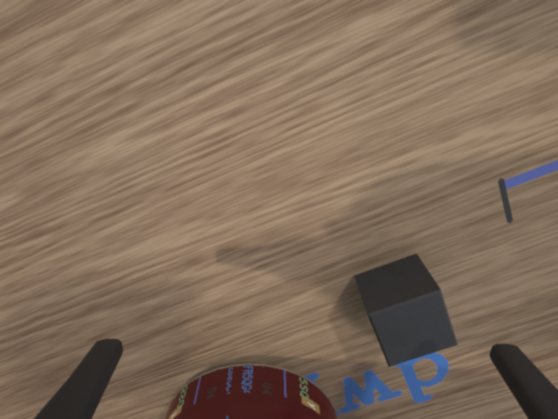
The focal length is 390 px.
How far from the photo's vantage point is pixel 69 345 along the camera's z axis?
0.459 feet

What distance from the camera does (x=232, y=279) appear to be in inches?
5.12

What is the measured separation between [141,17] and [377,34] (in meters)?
0.060

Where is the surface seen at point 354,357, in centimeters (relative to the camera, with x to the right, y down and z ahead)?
(2.7, 5.4, 14.4)

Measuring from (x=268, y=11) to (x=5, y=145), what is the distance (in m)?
0.082

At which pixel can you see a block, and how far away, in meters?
(405,310), 0.110 meters

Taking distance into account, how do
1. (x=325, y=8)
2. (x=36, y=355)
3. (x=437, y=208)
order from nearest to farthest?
(x=325, y=8) < (x=437, y=208) < (x=36, y=355)

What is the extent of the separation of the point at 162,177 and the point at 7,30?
53mm

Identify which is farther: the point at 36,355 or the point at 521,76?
the point at 36,355

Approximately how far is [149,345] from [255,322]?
3.9 cm

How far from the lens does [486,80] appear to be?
0.106 meters

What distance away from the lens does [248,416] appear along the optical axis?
11.9 cm

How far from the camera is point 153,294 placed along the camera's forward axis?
5.19 inches

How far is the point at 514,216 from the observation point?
0.401ft

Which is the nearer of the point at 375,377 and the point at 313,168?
the point at 313,168

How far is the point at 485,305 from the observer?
0.135m

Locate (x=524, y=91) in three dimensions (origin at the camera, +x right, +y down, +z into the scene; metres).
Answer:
(0.067, -0.032, 0.107)

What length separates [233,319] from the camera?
0.448ft
